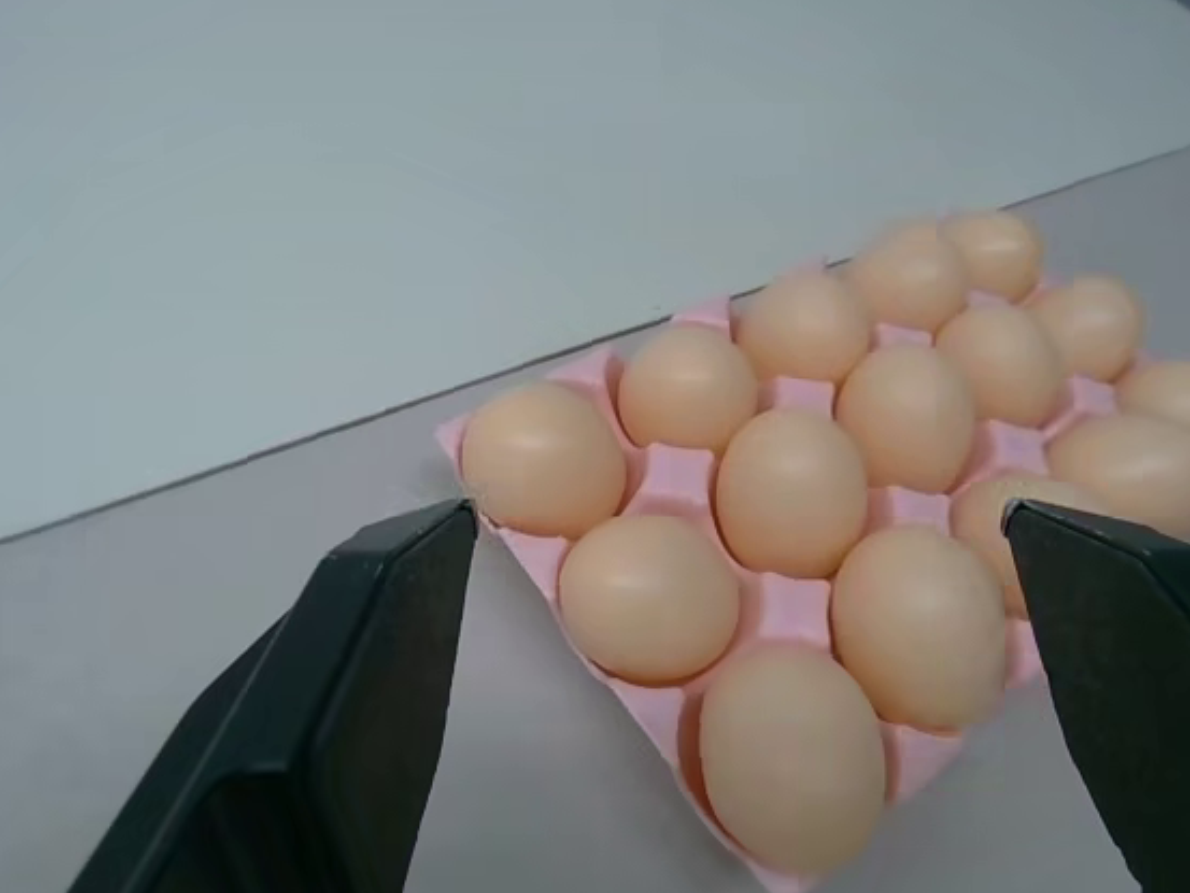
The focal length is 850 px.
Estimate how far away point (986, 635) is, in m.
0.195
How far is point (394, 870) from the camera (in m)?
0.075
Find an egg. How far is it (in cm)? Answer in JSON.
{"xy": [543, 465], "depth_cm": 21.4}
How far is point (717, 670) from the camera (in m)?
0.199
